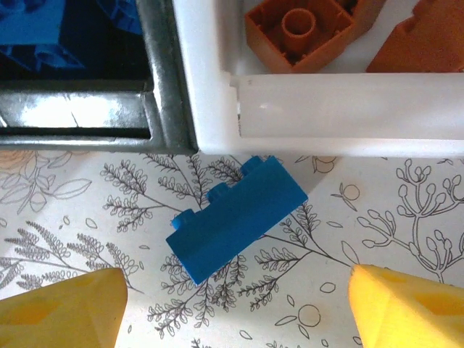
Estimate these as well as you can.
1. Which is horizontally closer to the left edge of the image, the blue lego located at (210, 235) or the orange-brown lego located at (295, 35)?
the blue lego
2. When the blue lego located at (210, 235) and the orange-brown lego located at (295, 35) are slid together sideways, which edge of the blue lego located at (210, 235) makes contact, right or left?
right
